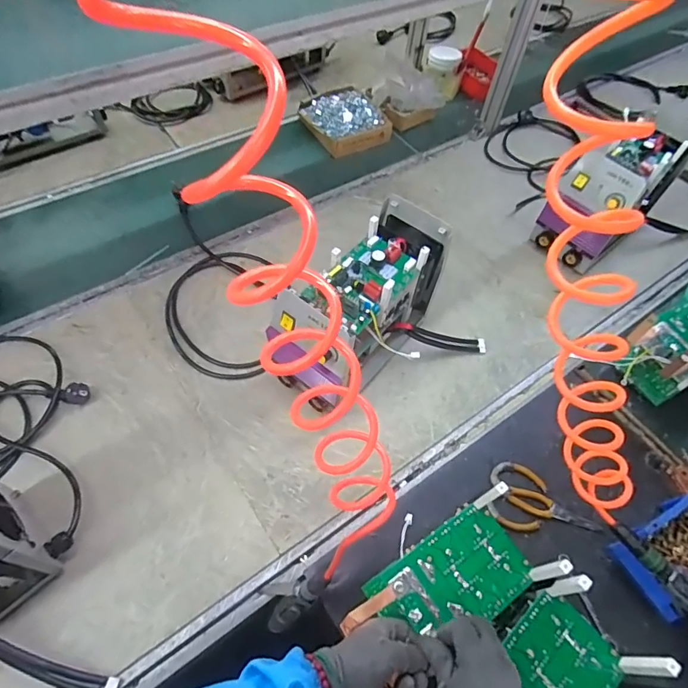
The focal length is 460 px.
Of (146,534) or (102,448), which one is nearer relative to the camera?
(146,534)

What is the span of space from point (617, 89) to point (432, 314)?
43.44 inches

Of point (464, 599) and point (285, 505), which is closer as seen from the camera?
point (464, 599)

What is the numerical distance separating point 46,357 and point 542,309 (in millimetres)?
960

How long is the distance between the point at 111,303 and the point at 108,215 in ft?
0.88

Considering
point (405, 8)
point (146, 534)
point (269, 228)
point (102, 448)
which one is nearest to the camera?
point (146, 534)

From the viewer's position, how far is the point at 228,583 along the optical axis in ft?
2.19

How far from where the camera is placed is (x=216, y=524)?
70.7 cm

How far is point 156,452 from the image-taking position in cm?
76.0

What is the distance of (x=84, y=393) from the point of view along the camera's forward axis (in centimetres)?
77.9

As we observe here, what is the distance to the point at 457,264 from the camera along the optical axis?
101.6cm

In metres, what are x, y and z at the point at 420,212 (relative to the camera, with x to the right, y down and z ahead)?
(0.129, -0.223, 0.775)

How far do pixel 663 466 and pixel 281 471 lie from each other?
0.64m

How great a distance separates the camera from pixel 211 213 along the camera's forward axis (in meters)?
1.01

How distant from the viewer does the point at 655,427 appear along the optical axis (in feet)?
2.64

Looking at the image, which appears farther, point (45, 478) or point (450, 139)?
point (450, 139)

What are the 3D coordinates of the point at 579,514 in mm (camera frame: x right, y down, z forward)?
(376, 272, 730)

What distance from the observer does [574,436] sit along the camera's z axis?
534 millimetres

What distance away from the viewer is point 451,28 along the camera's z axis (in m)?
1.58

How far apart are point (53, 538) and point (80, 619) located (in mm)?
116

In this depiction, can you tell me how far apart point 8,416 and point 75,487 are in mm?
189

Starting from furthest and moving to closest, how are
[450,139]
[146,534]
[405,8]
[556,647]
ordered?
[450,139] > [405,8] > [146,534] > [556,647]

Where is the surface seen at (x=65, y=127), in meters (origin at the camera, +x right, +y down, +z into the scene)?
(-0.663, -0.516, 1.089)
